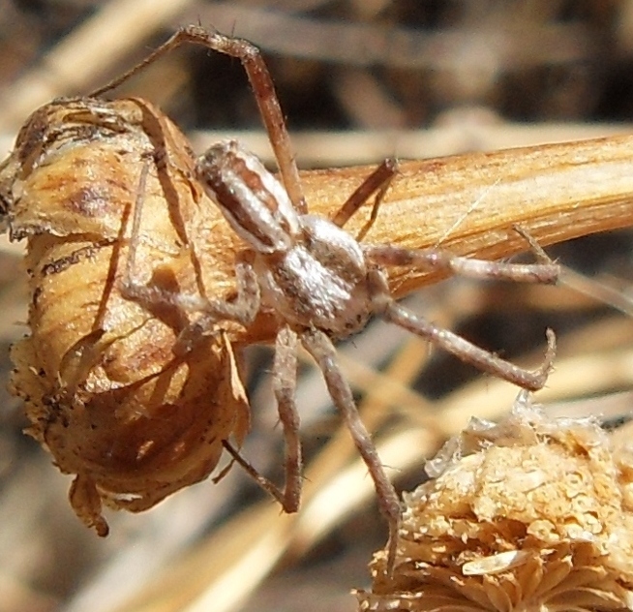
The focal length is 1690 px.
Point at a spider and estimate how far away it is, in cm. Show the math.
Location: (308, 278)
Edges: (157, 49), (393, 557)
Apparent size = sqrt((393 - 157)**2 + (557 - 49)**2) = 560 px
Actual size ~ 1.4 cm
Distance = focal length * actual size / apparent size = 1690 * 1.4 / 560 = 4.2 cm
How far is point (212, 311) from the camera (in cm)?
3.7
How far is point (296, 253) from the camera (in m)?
0.043
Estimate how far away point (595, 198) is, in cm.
3.7
